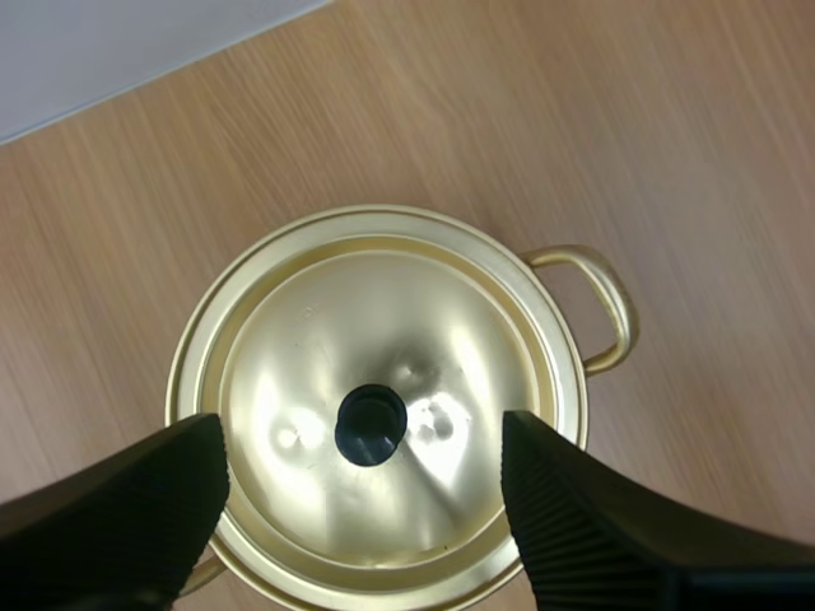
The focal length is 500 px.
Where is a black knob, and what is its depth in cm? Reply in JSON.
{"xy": [371, 424], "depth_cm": 16.6}
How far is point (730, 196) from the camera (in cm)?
27.1
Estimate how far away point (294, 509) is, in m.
0.195
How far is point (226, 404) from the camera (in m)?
0.195
